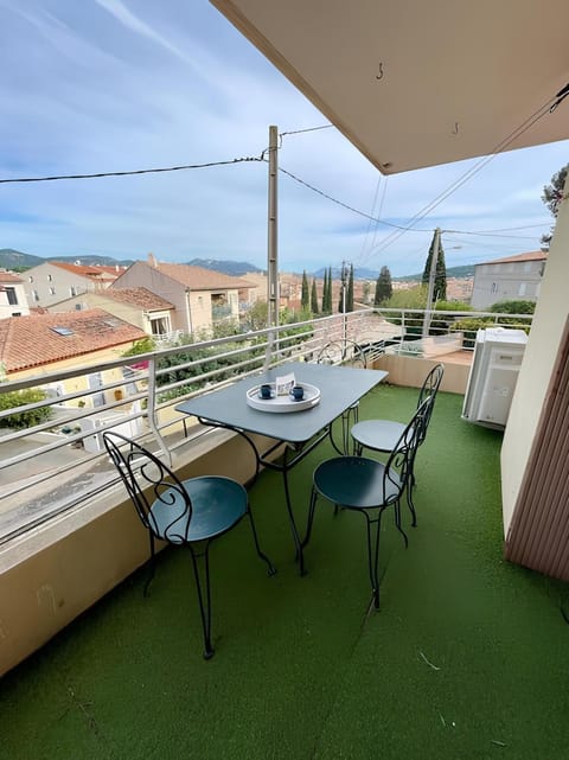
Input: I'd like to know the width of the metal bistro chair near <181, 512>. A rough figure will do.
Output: 0.4 m
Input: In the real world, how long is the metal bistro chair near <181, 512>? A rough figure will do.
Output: 1.0 m
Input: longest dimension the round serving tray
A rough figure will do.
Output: 0.3 m
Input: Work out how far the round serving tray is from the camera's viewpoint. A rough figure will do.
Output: 1.8 m
